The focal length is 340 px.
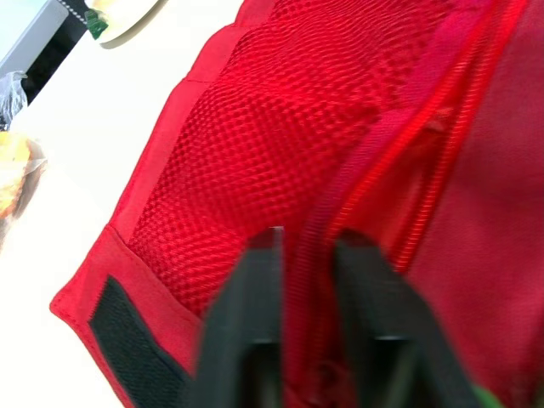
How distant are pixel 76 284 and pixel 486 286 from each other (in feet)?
0.53

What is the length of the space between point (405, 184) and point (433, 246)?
0.76 inches

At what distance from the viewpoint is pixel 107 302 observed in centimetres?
13.7

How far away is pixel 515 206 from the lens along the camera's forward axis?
0.09 meters

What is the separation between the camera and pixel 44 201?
10.00 inches

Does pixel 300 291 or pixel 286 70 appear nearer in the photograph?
pixel 300 291

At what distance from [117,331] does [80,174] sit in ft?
0.52

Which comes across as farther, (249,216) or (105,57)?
(105,57)

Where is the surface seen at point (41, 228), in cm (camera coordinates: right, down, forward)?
(-16.7, 1.7, 24.0)

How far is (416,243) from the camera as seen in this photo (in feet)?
0.32

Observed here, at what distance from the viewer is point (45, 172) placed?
25.2 centimetres

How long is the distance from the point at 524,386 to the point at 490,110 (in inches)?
2.87

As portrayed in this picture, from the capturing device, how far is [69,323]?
0.15 meters

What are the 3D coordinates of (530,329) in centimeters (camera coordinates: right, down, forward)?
(6.2, 3.0, 7.9)

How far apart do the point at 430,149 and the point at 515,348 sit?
0.06m

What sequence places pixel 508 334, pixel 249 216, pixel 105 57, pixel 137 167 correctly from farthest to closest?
pixel 105 57 → pixel 137 167 → pixel 249 216 → pixel 508 334

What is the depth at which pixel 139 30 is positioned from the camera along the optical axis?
0.31 metres

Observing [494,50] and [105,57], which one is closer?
[494,50]

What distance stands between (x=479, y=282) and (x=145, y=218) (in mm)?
121

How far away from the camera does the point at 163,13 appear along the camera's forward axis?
300 millimetres

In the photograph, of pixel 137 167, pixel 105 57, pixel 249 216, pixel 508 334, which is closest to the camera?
pixel 508 334

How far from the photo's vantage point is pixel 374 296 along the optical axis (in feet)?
0.22

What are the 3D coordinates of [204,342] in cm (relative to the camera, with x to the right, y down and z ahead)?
(-1.2, 2.5, 6.1)
